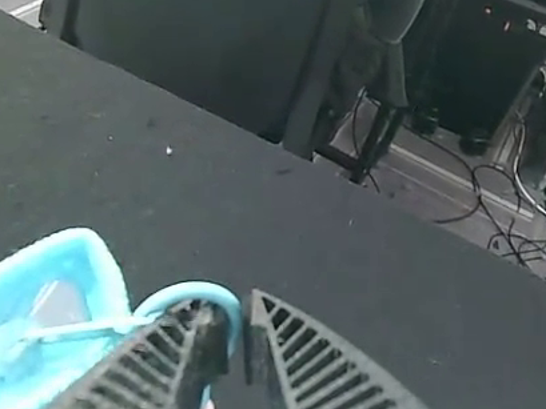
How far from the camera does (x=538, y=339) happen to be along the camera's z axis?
1.247ft

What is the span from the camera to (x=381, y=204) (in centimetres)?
43.3

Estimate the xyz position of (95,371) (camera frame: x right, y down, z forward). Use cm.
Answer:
(-2.9, 2.8, 10.1)

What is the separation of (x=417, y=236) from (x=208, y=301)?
31.6cm

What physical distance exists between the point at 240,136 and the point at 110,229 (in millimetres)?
128

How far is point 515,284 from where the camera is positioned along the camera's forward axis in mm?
406

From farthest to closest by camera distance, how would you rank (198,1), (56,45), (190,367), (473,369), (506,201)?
1. (506,201)
2. (198,1)
3. (56,45)
4. (473,369)
5. (190,367)

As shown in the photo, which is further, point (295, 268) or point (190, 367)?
point (295, 268)

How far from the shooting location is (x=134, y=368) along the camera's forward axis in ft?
0.336

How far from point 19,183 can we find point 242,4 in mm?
329

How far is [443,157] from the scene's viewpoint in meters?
1.448

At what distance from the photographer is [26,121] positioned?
1.376ft

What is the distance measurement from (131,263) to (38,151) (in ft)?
0.359

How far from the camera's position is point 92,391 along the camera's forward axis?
0.096 metres

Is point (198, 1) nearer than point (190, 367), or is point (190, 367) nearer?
point (190, 367)

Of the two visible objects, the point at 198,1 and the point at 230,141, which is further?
the point at 198,1

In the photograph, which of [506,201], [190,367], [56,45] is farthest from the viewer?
[506,201]

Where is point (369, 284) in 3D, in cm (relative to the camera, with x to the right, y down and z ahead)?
(6.1, 5.1, 38.4)

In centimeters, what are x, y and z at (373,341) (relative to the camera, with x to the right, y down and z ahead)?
(5.9, 8.1, 35.7)

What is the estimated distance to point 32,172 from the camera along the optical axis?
0.392m

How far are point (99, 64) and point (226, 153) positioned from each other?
130 mm

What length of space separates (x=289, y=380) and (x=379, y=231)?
32.2cm

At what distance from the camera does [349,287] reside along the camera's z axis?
1.245 feet
